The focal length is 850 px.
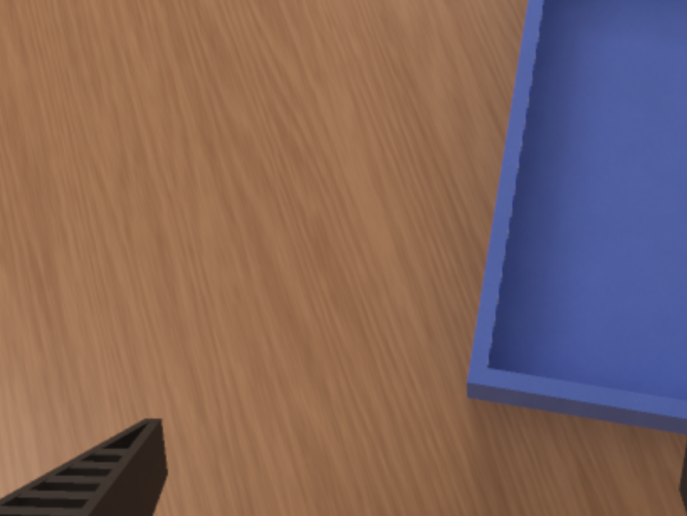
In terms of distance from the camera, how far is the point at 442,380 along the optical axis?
227 mm

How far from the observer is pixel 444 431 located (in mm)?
223

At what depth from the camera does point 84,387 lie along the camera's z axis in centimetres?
24.1

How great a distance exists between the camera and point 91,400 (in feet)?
0.786

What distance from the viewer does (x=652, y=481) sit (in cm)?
21.1

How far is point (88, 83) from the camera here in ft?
0.892

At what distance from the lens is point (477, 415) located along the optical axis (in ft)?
0.731
